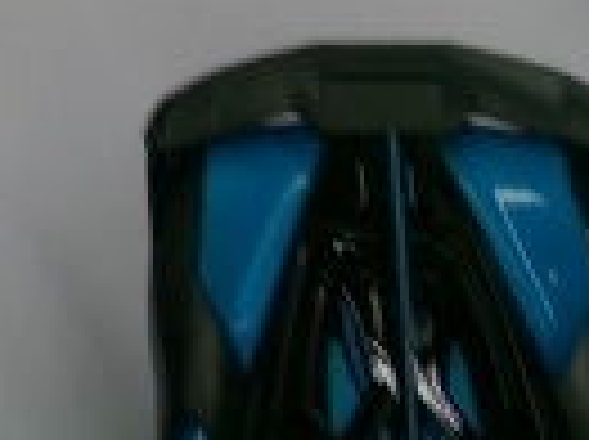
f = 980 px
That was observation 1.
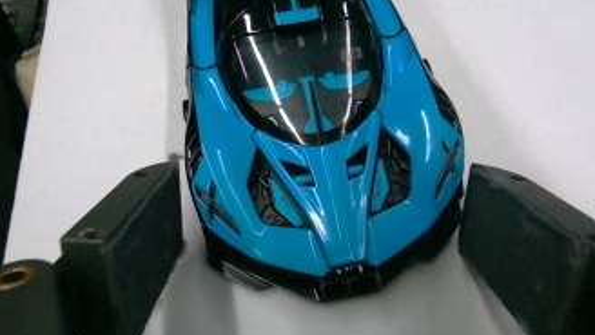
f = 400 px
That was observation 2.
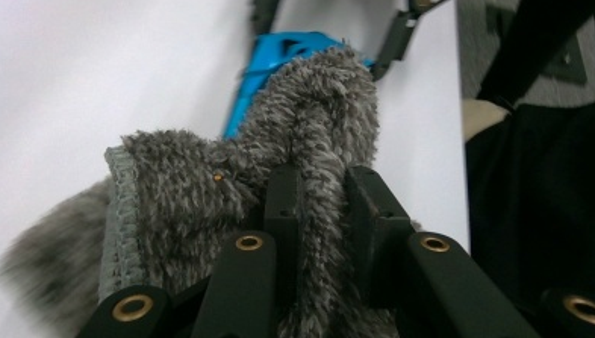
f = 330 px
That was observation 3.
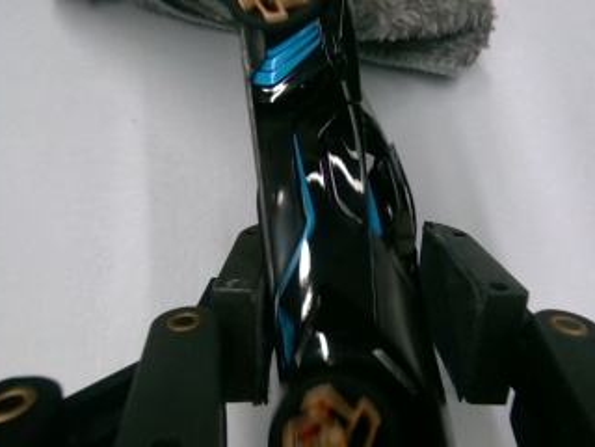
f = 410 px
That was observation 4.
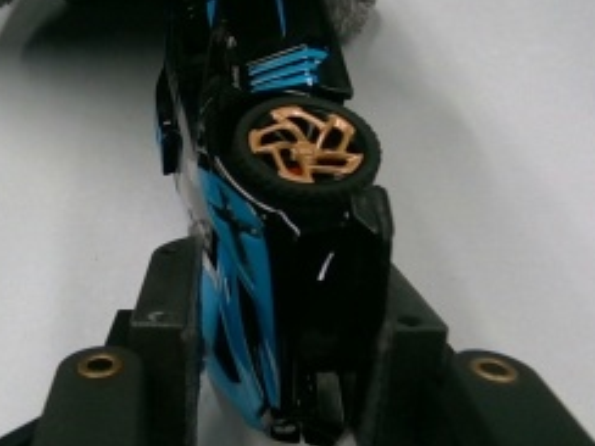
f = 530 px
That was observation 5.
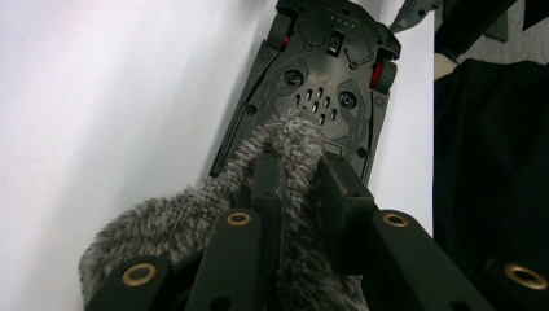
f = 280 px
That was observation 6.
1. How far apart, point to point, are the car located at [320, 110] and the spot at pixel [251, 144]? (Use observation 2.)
about 1.7 centimeters
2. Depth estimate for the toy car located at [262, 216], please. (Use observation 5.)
about 6.6 centimeters
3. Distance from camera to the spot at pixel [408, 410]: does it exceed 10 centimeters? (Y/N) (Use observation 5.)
N
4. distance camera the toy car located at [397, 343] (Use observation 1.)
about 13.3 centimeters
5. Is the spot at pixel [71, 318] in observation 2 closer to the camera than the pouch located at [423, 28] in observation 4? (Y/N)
Y
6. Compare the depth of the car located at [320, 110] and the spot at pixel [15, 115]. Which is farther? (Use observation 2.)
the spot at pixel [15, 115]
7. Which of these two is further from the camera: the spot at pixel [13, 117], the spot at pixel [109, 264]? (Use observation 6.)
the spot at pixel [13, 117]
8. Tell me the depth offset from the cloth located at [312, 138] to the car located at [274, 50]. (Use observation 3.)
about 6.5 centimeters
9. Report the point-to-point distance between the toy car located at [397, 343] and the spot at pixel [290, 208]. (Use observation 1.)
about 2.3 centimeters
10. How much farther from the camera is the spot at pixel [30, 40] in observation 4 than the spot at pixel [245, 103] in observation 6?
4.6 centimeters
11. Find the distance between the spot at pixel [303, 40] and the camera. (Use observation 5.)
about 8.9 centimeters
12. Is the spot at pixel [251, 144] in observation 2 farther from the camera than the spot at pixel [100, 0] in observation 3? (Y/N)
N
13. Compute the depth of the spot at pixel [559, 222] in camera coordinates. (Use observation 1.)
about 14.1 centimeters
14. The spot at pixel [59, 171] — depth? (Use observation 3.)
about 15.6 centimeters
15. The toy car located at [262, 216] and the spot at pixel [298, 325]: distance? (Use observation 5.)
about 1.6 centimeters
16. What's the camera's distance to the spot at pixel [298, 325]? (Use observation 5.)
about 7.1 centimeters
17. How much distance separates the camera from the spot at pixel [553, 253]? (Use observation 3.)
about 20.4 centimeters
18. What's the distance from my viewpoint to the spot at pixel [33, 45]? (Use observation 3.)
about 18.7 centimeters
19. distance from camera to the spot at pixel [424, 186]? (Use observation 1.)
about 14.1 centimeters
